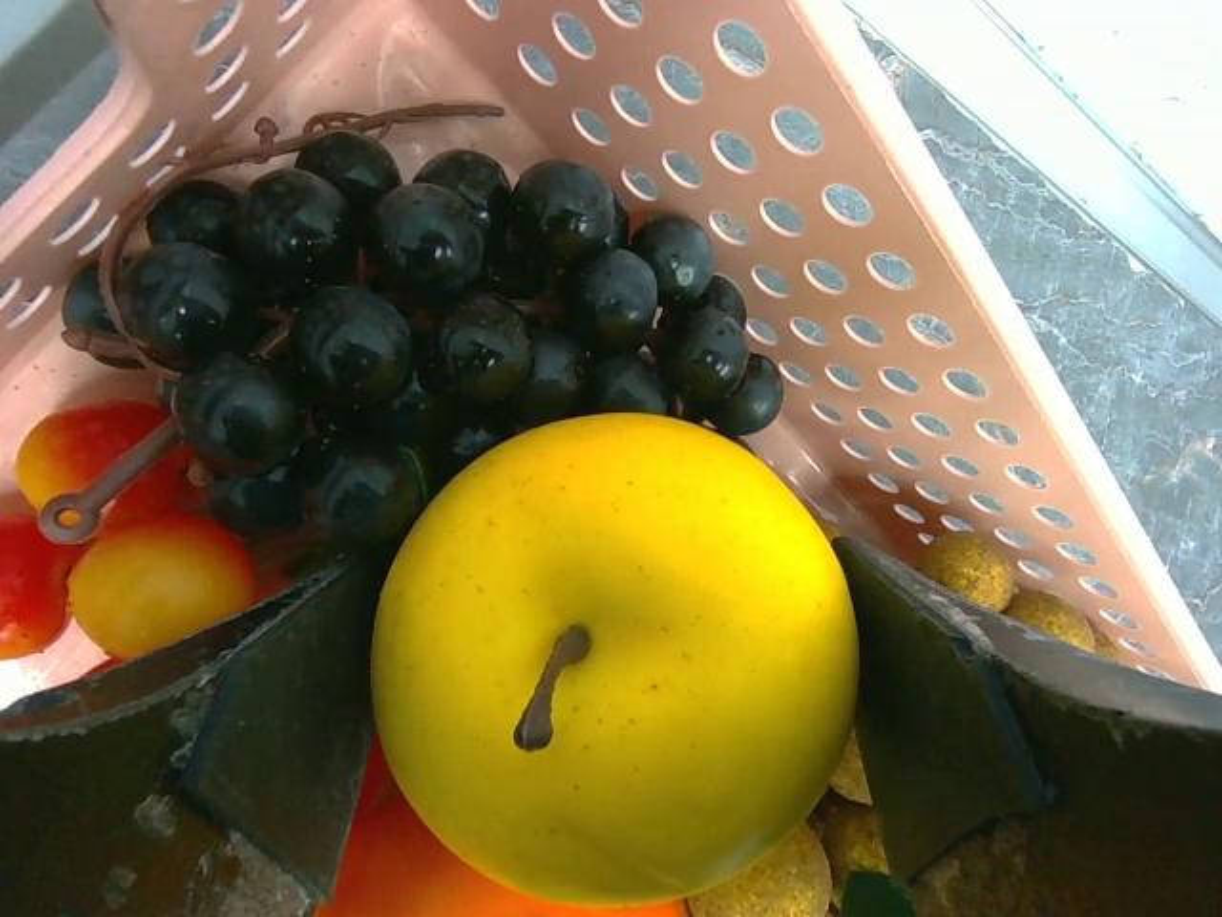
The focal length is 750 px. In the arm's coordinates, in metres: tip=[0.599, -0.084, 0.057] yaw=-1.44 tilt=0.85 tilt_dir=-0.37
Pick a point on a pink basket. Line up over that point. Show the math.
Pink basket: at (917, 325)
Where the gripper would land: (610, 553)
Error right in the image ≈ 0.047 m
Error up in the image ≈ 0.044 m
Image right, in the arm's axes = (cos(yaw), sin(yaw)) = (cos(-1.44), sin(-1.44)) = (0.130, -0.991)
Image up, in the arm's axes = (-sin(yaw), cos(yaw)) = (0.991, 0.130)
Move = error right × image right + error up × image up = 0.047 × (0.130, -0.991) + 0.044 × (0.991, 0.130) = (0.050, -0.041) m
New position = tip + move = (0.599, -0.084) + (0.050, -0.041) = (0.649, -0.125) m
Length of the move = √(0.050² + (-0.041)²) = 0.065 m
Lined up before moving (within 0.02 m)? 0.065 ≥ 0.02, so no
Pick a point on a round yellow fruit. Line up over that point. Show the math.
Round yellow fruit: at (611, 660)
Where the gripper would land: (610, 553)
Error right in the image ≈ -0.026 m
Error up in the image ≈ 0.002 m
Image right, in the arm's axes = (cos(yaw), sin(yaw)) = (cos(-1.44), sin(-1.44)) = (0.130, -0.991)
Image up, in the arm's axes = (-sin(yaw), cos(yaw)) = (0.991, 0.130)
Move = error right × image right + error up × image up = -0.026 × (0.130, -0.991) + 0.002 × (0.991, 0.130) = (-0.001, 0.026) m
New position = tip + move = (0.599, -0.084) + (-0.001, 0.026) = (0.598, -0.058) m
Length of the move = √((-0.001)² + 0.026²) = 0.026 m
Lined up before moving (within 0.02 m)? 0.026 ≥ 0.02, so no
